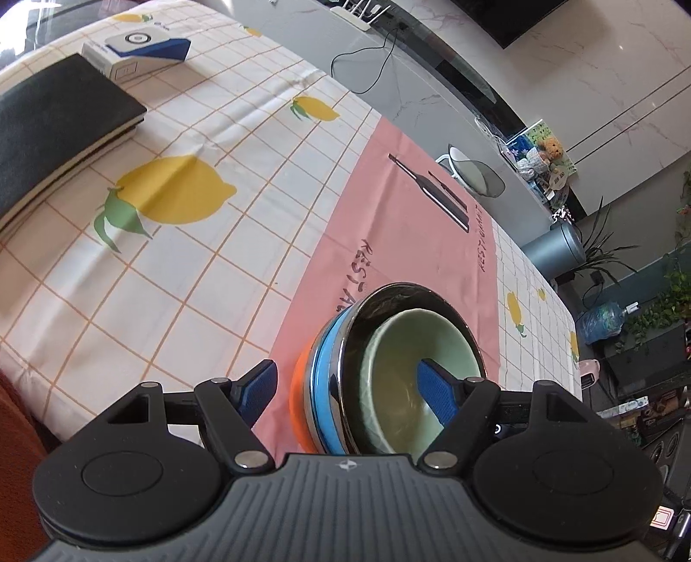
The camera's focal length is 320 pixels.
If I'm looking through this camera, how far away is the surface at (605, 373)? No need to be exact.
Maybe 222 centimetres.
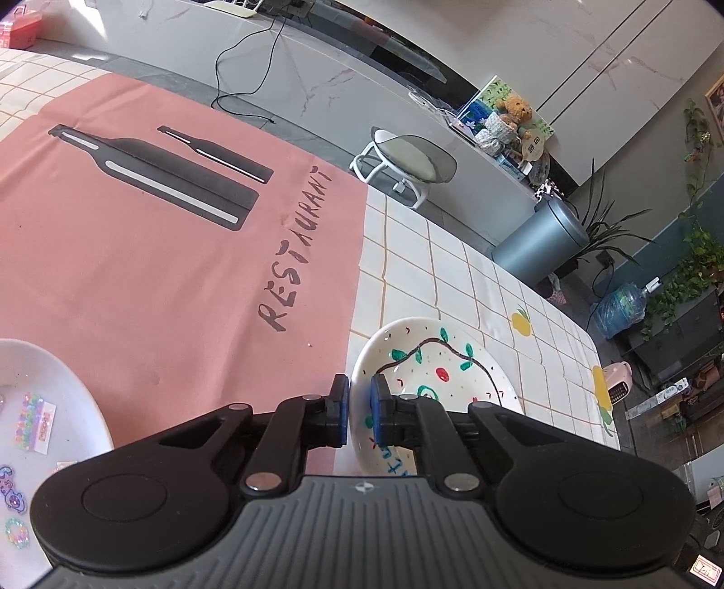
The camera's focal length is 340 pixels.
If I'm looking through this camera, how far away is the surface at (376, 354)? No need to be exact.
Maybe 18 centimetres.
